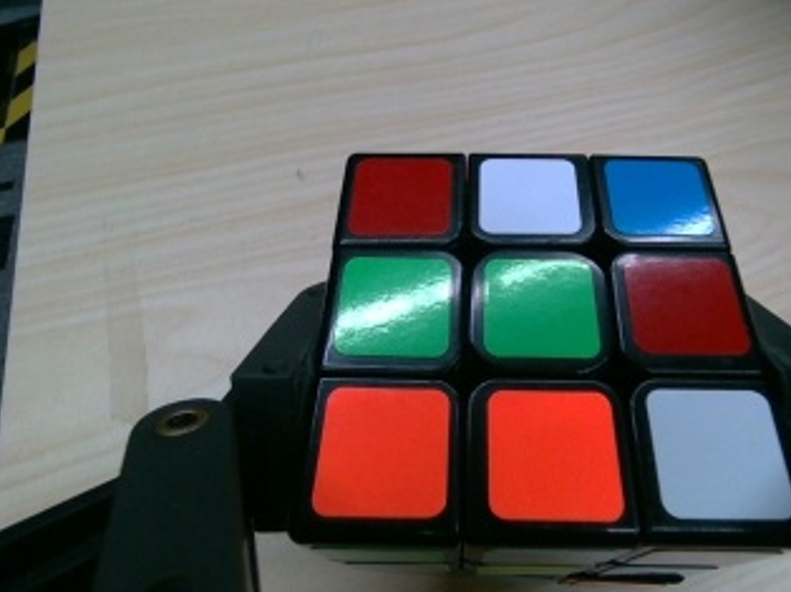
1. For my lab report, what is the width of the cube? Give it in inches.
0.6
2. Estimate the camera's range to the cube. Give it in inches.
2.9
